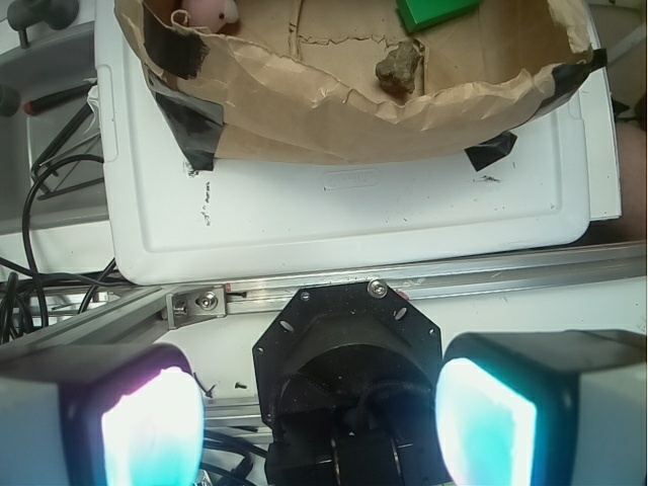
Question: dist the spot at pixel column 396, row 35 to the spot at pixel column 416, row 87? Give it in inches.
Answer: 1.7 in

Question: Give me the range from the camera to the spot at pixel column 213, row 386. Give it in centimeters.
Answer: 27.2 cm

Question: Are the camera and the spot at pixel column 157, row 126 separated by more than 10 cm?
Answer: Yes

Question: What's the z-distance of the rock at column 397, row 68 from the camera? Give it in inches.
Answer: 9.1 in

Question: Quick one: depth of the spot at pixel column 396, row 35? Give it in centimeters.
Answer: 23.8 cm

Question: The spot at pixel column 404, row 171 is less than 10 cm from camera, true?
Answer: No

